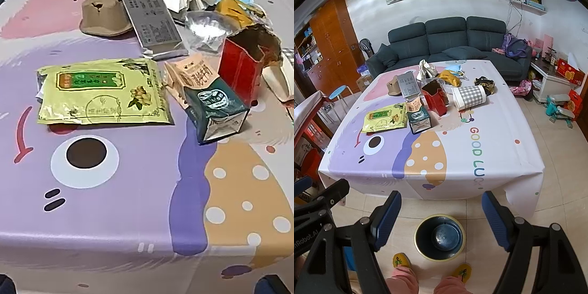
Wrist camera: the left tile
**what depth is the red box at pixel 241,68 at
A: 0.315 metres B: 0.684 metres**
A

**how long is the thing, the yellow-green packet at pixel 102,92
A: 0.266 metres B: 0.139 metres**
B

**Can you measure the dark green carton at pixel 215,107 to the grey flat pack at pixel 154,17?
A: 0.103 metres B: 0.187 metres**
B

